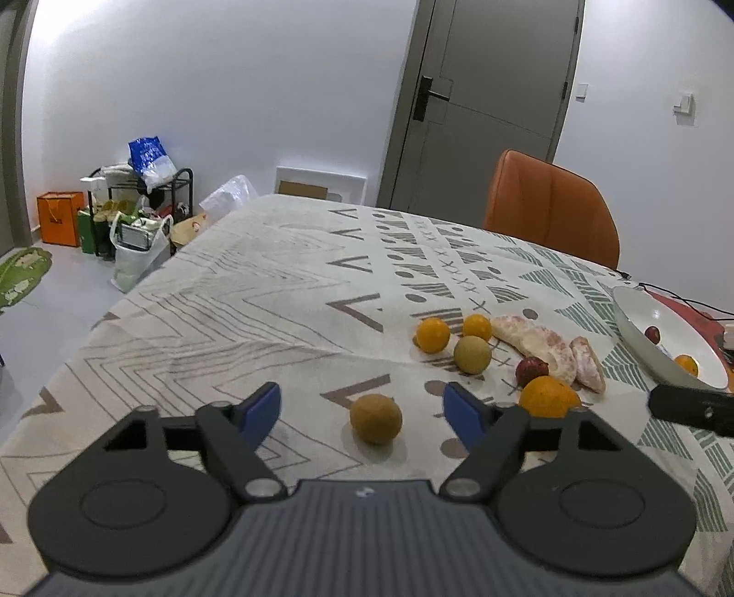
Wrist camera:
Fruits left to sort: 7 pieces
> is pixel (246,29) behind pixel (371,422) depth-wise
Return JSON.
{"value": true}
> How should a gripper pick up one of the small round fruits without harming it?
Gently, with a light squeeze
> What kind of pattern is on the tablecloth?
It has a geometric pattern with triangles, stripes and zigzag lines.
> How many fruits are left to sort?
There are 7 pieces left to sort.
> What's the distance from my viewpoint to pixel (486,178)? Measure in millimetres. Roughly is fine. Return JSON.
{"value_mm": 1618}
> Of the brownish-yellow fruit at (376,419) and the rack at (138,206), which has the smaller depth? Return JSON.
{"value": "brownish-yellow fruit"}
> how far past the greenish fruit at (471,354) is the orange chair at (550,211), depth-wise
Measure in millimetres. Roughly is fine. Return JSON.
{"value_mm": 567}
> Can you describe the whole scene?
A black gripper reaches over a table with a patterned cloth, where small round fruits and some peeled pieces are scattered near a white dish. A brown-orange chair stands at the far side of the table. Behind it are a grey door, white walls and a low rack crowded with bags and other items.
